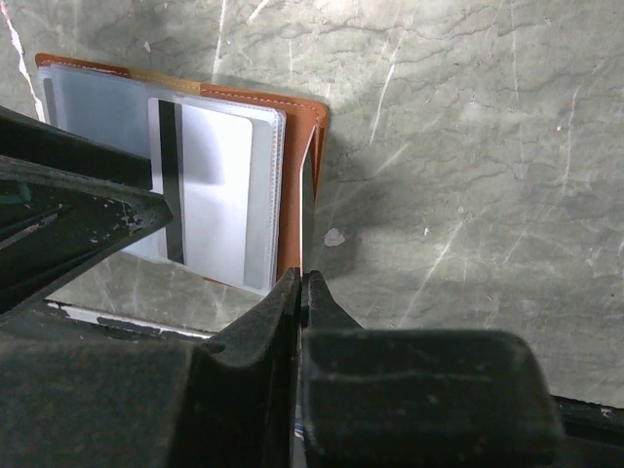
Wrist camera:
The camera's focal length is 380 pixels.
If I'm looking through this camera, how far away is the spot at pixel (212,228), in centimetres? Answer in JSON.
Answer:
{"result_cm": 19.1}
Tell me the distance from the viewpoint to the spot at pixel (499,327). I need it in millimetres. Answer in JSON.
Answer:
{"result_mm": 177}
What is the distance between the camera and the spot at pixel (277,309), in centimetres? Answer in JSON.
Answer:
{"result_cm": 10.1}
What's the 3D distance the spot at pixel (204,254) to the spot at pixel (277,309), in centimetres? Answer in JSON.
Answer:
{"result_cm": 11.1}
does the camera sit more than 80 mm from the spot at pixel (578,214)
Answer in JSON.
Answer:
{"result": true}
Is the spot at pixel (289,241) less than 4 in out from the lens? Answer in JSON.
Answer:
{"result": false}
